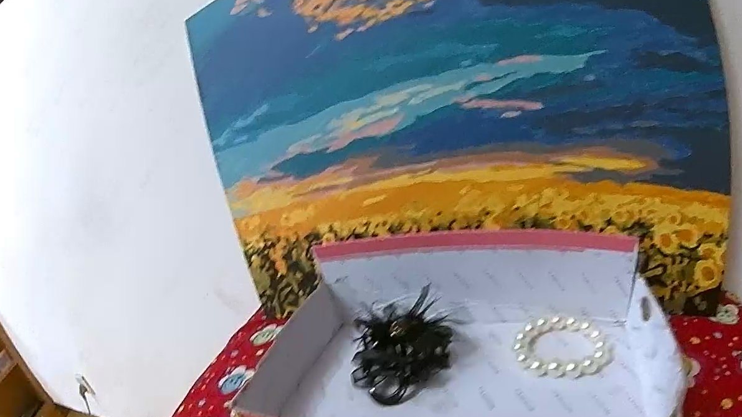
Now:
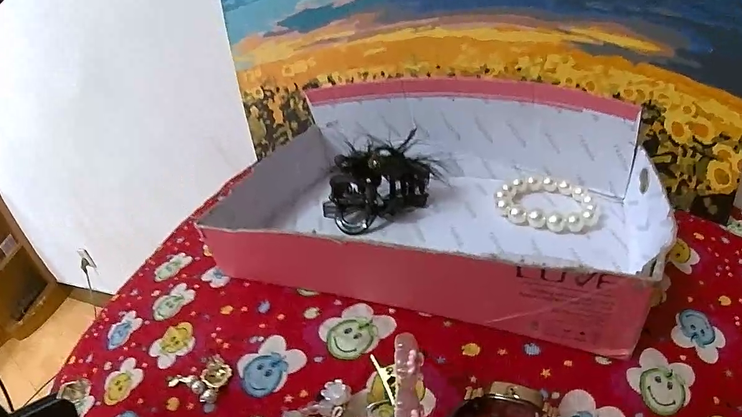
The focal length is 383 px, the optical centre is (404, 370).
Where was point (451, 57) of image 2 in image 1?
[452, 202]
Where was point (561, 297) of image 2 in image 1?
out of view
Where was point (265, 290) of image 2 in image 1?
out of view
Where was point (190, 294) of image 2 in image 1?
out of view
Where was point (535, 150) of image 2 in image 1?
[541, 292]
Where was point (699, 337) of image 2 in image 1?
out of view
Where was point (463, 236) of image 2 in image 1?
[492, 397]
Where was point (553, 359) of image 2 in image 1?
out of view
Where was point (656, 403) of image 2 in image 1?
out of view
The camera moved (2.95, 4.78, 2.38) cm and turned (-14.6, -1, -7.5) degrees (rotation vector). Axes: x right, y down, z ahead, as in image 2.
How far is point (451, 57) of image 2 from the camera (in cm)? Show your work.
Match in image 1: (452, 202)
Lens distortion: too large to triangulate
Depth by eye ≈ 23.0 cm
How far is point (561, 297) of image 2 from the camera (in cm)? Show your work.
Match in image 1: out of view, so can't triangulate
Depth by eye ≈ 15.2 cm
